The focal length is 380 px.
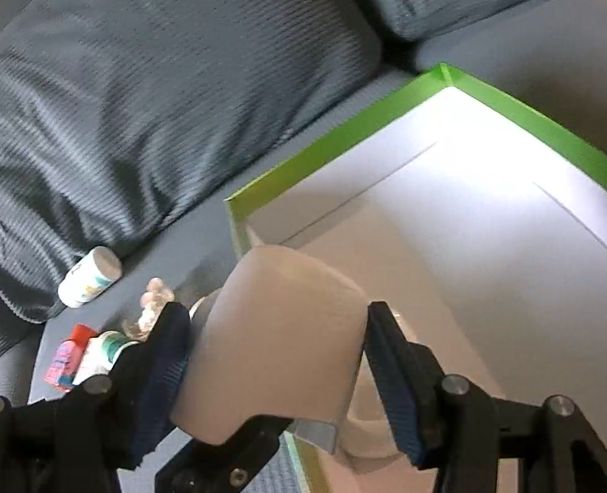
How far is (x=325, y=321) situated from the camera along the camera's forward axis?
98 millimetres

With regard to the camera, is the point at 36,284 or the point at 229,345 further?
the point at 36,284

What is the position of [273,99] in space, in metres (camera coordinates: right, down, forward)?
(-0.032, -0.161, 0.393)

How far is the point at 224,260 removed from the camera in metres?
0.36

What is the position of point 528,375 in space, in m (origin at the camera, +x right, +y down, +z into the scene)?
(0.121, 0.071, 0.170)

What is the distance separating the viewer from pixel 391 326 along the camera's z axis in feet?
0.34

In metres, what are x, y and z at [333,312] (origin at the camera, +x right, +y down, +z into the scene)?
(0.008, 0.017, 0.099)

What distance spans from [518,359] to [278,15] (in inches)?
14.89

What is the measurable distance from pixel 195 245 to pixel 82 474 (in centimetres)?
36.3

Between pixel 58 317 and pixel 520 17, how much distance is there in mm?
799

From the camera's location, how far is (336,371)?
0.10 meters

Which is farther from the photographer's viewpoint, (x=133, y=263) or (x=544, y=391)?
(x=133, y=263)

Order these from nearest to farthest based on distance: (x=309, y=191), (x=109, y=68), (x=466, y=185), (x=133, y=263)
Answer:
(x=466, y=185), (x=309, y=191), (x=109, y=68), (x=133, y=263)

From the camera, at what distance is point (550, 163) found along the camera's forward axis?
0.20 metres

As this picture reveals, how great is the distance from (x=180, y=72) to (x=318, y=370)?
359mm

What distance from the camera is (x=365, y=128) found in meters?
0.28

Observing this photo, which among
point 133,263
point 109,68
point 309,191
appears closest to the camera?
point 309,191

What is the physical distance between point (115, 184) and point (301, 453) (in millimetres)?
369

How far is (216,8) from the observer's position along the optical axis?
330 millimetres

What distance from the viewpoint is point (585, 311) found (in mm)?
170

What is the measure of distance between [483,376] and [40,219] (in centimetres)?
49.8

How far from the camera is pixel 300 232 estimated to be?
1.037ft

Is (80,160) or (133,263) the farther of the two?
(133,263)
